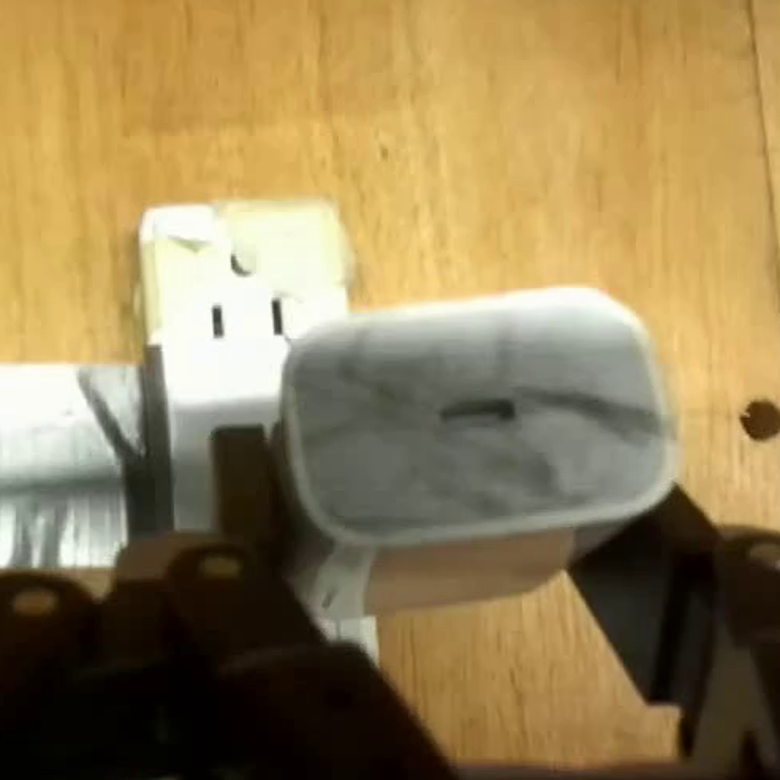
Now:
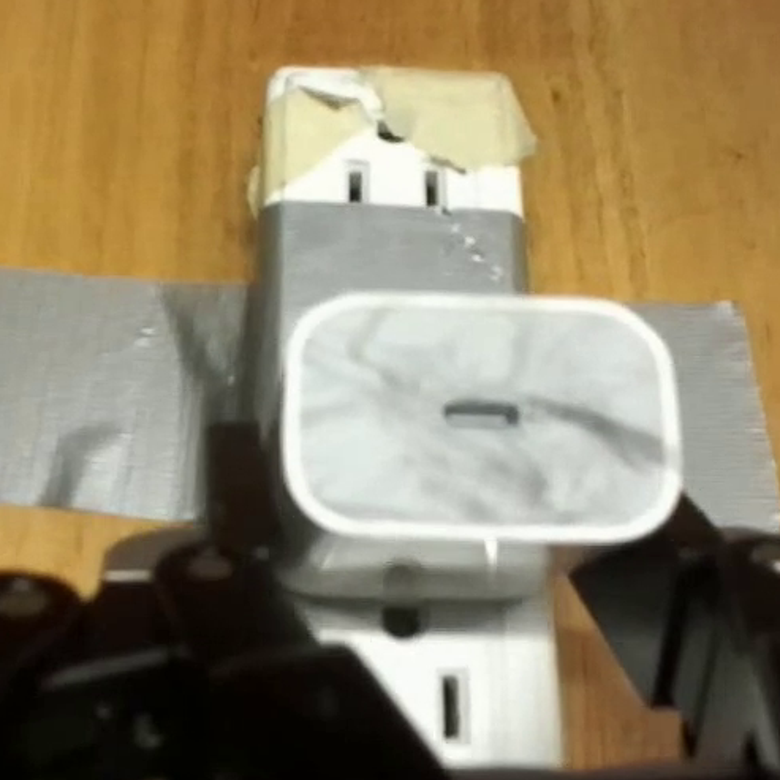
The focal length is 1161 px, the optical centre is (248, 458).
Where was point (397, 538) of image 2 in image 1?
moved
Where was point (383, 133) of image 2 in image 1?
[235, 267]
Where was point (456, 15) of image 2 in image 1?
[297, 70]
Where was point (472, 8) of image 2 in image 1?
[310, 63]
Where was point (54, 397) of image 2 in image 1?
[5, 477]
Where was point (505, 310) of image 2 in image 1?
moved
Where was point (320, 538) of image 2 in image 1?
moved
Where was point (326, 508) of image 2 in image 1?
moved
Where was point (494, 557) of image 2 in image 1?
moved
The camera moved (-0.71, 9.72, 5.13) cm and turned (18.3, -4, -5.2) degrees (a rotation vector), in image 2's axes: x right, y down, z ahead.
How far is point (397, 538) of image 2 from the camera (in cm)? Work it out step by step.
In image 1: it moved, so can't triangulate
Depth by eye ≈ 13.0 cm
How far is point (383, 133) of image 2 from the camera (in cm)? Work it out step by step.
In image 1: (235, 267)
Lens distortion: small
Without the rotation = (235, 267) rotated by (-18.3, 4, 5.2) degrees = (317, 644)
Shift in y = 644 - 133 = 511 px
Pixels from centre = 644 - 458 = 186 px
Depth = (focal length * move down - pixels from centre * move ahead) / shift = (1161 * 9.72 - 186 * 5.13) / 511 = (11284.92 - 954.18) / 511 = 10330.74 / 511 = 20.2 cm
